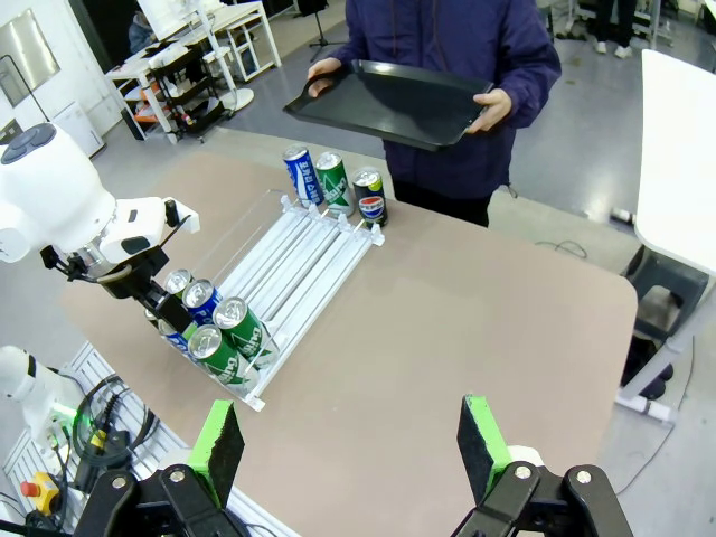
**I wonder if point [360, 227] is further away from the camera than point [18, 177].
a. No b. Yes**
b.

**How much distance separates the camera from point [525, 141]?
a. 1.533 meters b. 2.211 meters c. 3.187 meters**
b.

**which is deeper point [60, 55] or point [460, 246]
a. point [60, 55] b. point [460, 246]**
a.

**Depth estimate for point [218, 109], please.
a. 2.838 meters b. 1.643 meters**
a.

